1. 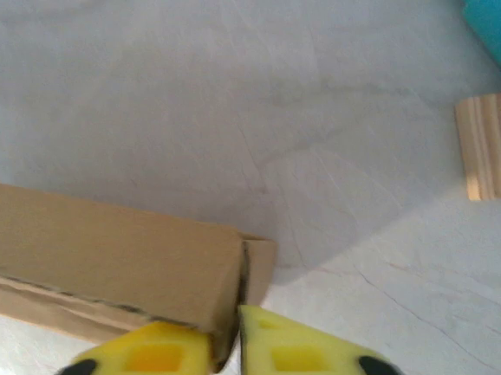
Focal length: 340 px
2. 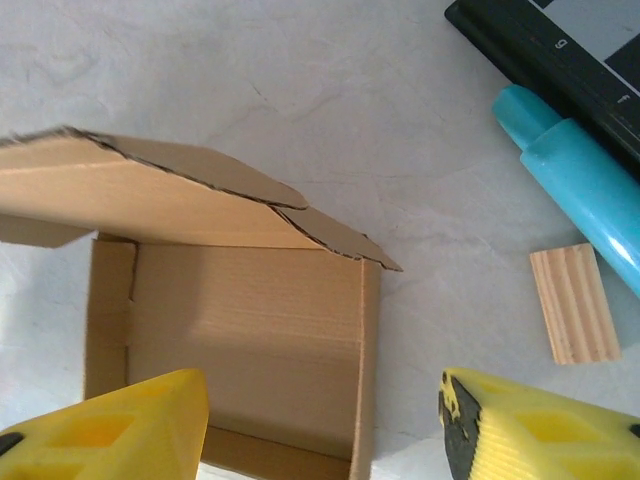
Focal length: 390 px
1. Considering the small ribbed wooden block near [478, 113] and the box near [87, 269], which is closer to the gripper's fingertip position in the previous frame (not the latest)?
box
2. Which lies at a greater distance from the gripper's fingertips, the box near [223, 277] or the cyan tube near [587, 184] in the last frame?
box
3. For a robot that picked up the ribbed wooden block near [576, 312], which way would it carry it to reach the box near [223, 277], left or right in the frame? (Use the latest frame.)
left
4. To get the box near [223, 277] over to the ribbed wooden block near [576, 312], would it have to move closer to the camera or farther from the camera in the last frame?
closer
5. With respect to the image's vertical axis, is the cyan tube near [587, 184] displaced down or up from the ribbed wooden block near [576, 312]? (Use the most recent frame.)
up
